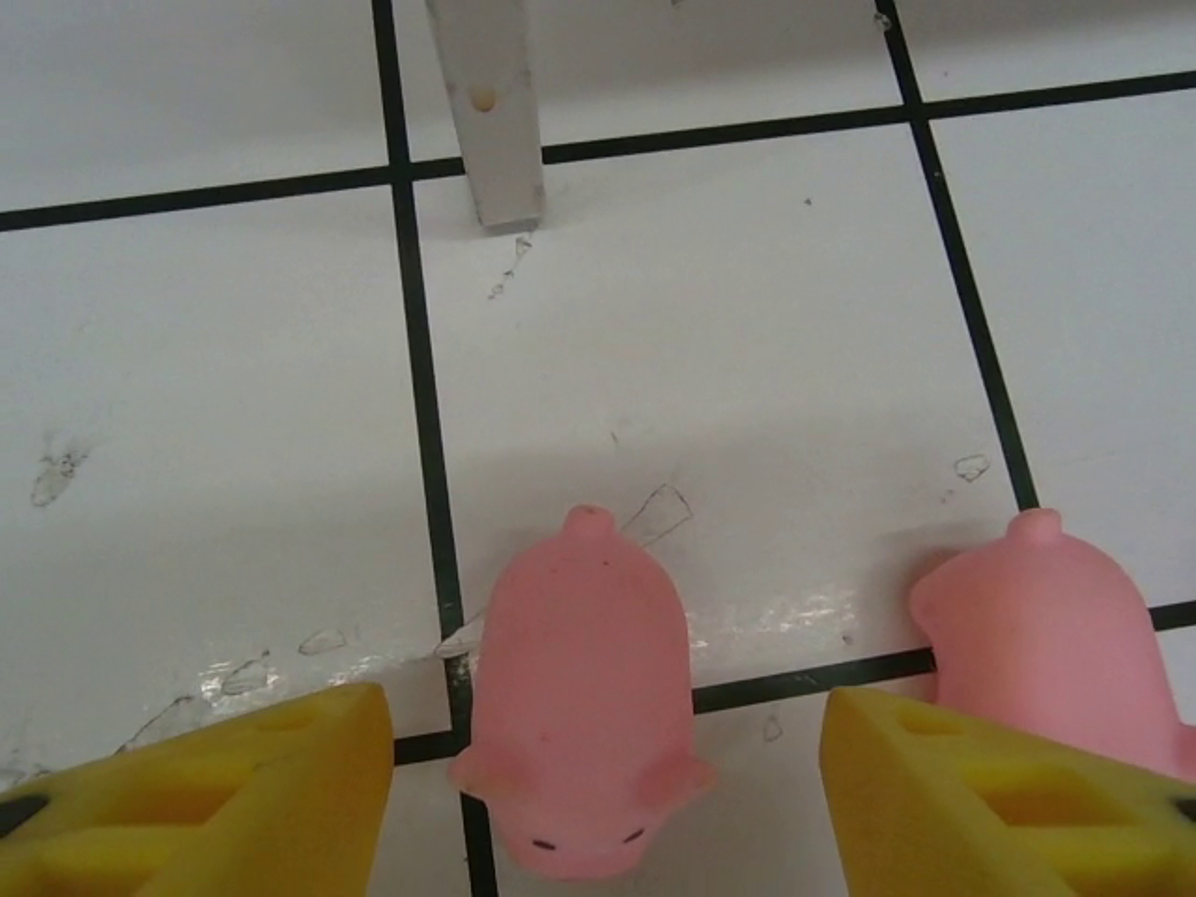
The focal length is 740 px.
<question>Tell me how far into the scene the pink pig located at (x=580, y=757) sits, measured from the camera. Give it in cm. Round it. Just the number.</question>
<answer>9</answer>
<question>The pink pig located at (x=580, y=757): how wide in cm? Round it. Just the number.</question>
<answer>4</answer>
